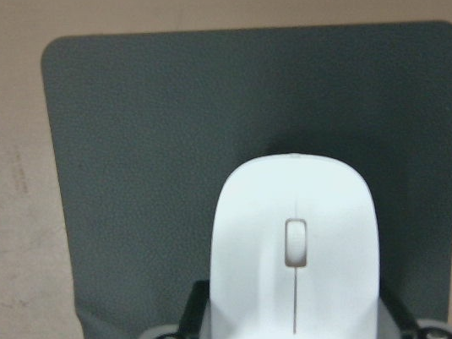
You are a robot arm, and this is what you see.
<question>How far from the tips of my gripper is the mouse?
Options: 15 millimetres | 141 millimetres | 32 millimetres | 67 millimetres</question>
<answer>32 millimetres</answer>
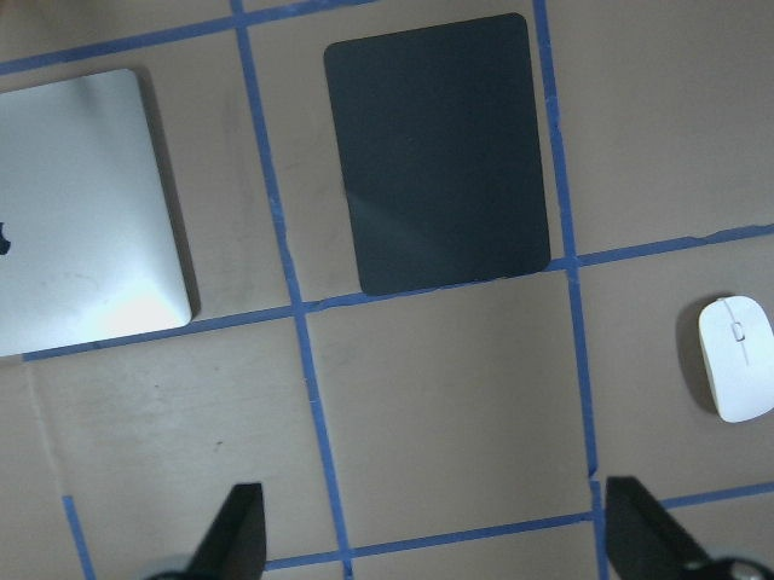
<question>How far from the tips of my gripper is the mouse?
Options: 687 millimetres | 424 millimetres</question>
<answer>424 millimetres</answer>
